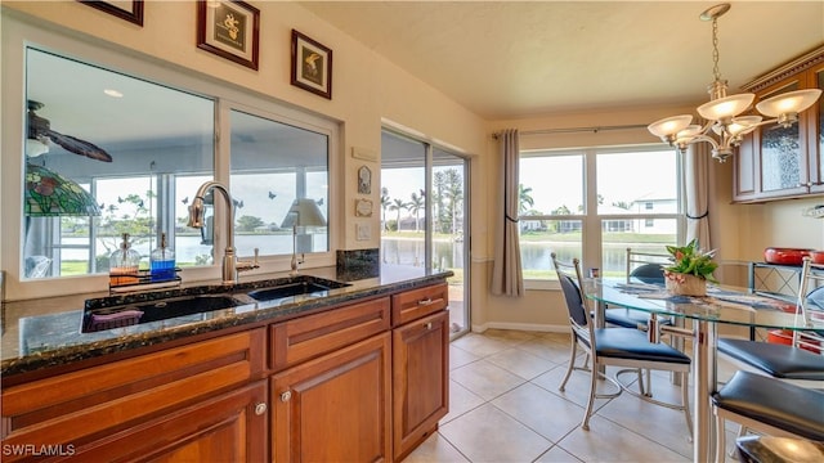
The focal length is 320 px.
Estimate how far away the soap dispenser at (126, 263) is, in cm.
128.7
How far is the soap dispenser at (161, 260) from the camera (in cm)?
136.5
